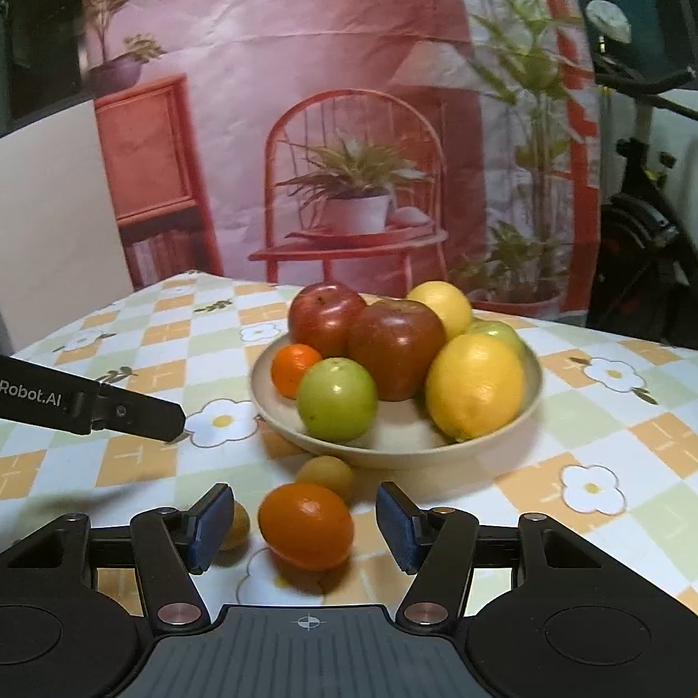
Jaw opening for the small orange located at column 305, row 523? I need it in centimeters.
3.9 cm
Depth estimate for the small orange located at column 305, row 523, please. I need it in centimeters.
15.5 cm
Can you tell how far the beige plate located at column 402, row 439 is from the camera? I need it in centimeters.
23.5 cm
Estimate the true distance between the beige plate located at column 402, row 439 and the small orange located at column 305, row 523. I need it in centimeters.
10.0 cm
